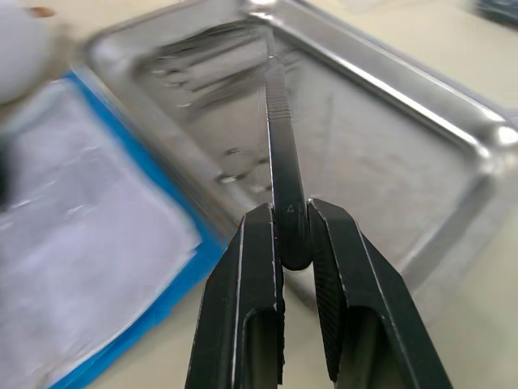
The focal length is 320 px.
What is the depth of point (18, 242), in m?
0.173
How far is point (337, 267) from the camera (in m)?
0.065
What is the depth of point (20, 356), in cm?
14.4
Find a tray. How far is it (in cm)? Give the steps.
Position in the image: (398, 145)
Edges: (101, 32), (487, 240)
Size in the image = √((487 - 101)² + (240 - 32)²) = 438 px
Real size ≈ 32.1 cm
Distance = focal length × real size / size in the image = 320 × 32.1 / 438 = 23.5 cm
